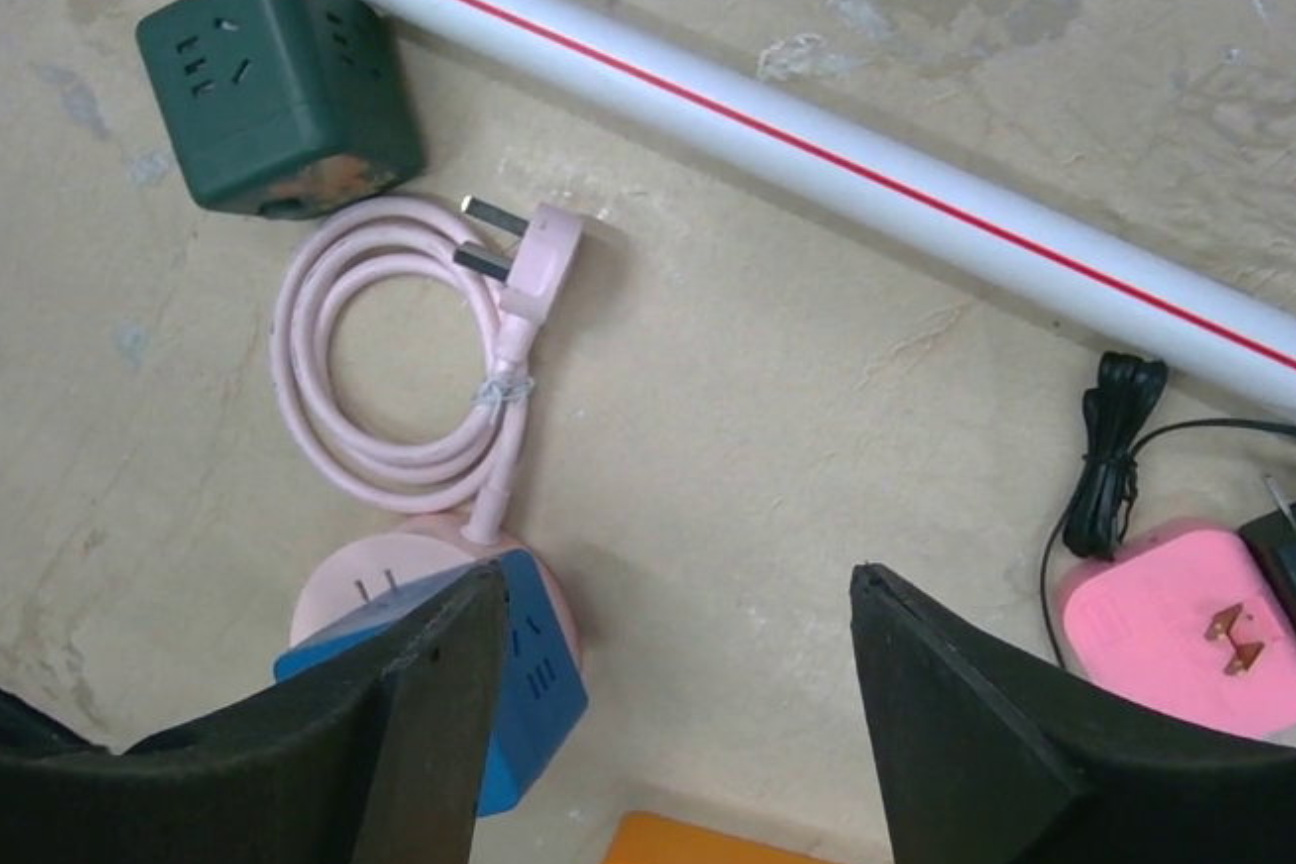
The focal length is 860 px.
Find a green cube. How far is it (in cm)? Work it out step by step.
Location: (270, 52)
Endpoints: (166, 129), (393, 52)
Apparent size = √((393 − 166)² + (129 − 52)²) = 240 px
True size ≈ 7.2 cm
Depth = focal length × true size / apparent size = 860 × 7.2 / 240 = 25.8 cm
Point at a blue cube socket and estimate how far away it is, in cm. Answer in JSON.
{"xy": [543, 698], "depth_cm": 25.6}
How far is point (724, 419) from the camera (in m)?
0.29
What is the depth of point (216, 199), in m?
0.26
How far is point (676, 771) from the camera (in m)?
0.31
